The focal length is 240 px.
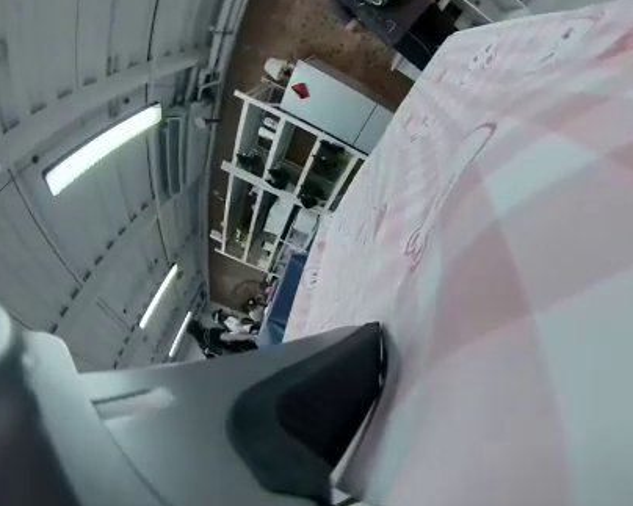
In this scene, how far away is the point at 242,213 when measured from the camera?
3.983 metres

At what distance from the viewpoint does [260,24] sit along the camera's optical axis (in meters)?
1.984

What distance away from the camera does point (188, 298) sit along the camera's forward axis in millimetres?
6316

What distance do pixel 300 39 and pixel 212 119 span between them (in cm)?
138.7

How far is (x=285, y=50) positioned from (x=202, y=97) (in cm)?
117.0

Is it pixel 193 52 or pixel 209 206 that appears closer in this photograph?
pixel 193 52

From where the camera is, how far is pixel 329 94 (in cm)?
191.3

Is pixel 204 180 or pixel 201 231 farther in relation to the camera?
pixel 201 231

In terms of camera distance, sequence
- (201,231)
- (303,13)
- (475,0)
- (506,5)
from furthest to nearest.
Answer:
(201,231), (303,13), (475,0), (506,5)

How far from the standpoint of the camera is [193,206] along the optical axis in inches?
177.49

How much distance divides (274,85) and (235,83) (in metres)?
0.593

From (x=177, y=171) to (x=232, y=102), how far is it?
3.881ft

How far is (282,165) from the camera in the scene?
3.211m

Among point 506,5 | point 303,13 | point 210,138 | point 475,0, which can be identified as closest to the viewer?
point 506,5

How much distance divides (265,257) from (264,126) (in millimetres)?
2347

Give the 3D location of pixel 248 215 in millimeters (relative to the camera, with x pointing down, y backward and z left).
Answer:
(-569, -3791, 1087)

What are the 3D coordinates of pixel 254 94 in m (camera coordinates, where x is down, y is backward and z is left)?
(-1.610, -2.208, 0.741)

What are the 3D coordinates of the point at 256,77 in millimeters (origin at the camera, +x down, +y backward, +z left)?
(-2085, -2495, 869)

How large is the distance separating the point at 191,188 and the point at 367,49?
3571 mm

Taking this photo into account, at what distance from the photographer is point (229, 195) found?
3218 millimetres

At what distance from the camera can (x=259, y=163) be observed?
2854 mm

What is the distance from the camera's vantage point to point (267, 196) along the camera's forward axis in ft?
10.676

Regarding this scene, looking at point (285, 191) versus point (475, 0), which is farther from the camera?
point (285, 191)
